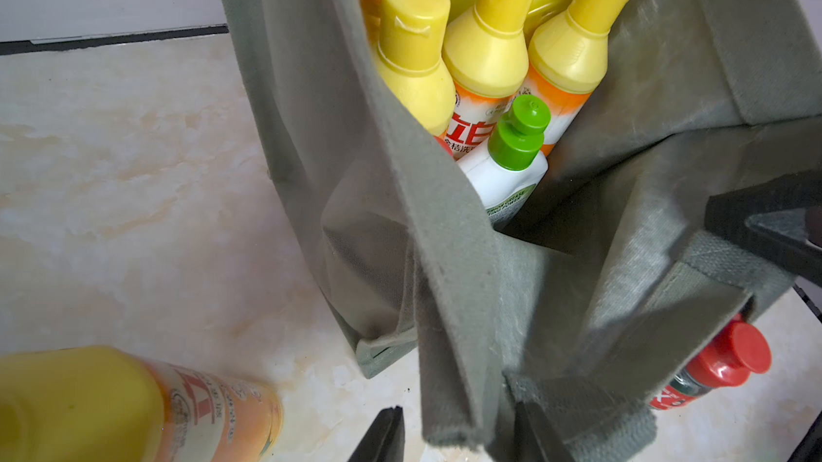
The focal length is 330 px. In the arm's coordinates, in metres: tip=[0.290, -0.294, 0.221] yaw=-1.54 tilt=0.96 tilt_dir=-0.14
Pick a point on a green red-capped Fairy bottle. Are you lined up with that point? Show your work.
Green red-capped Fairy bottle: pixel (718, 366)
Spot straight below the gripper: (456, 425)
Offset right in the image ≈ 0.130 m
Offset up in the image ≈ 0.021 m
Image right, in the arm's axes = (cos(yaw), sin(yaw)) = (cos(-1.54), sin(-1.54)) = (0.031, -1.000)
Image up, in the arm's axes = (-sin(yaw), cos(yaw)) = (1.000, 0.031)
Move = offset right × image right + offset up × image up = 0.130 × (0.031, -1.000) + 0.021 × (1.000, 0.031) = (0.025, -0.129) m
New position = tip + move = (0.290, -0.294) + (0.025, -0.129) = (0.315, -0.423) m
Distance to move = √(0.025² + (-0.129)²) = 0.131 m
Lined up (within 0.02 m)? 0.131 ≥ 0.02, so no
